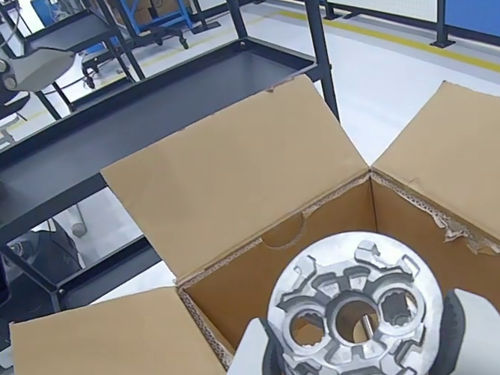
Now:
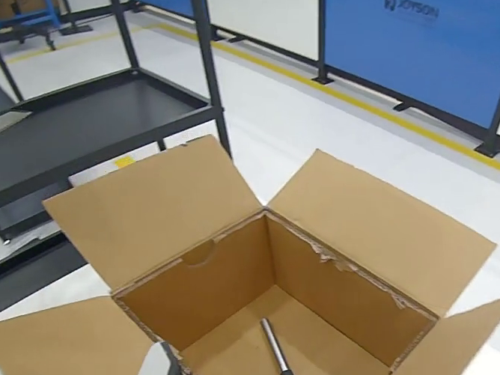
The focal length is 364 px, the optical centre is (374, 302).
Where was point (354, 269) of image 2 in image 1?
[498, 251]
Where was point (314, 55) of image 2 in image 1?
[433, 17]
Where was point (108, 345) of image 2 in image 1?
[156, 355]
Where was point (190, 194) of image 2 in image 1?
[276, 153]
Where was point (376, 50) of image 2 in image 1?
out of view
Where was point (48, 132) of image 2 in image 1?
[156, 107]
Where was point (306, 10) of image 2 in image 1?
out of view
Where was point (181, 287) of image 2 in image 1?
[267, 273]
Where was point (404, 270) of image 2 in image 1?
out of view
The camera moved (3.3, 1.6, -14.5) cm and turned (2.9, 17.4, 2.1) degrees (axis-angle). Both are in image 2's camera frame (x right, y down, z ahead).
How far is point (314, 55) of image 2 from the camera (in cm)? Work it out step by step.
Same point in image 1: (433, 17)
Lens distortion: too large to triangulate
Depth ≈ 252.1 cm
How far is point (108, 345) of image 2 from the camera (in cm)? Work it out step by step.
Same point in image 1: (156, 355)
Lens distortion: too large to triangulate
Depth ≈ 33.8 cm
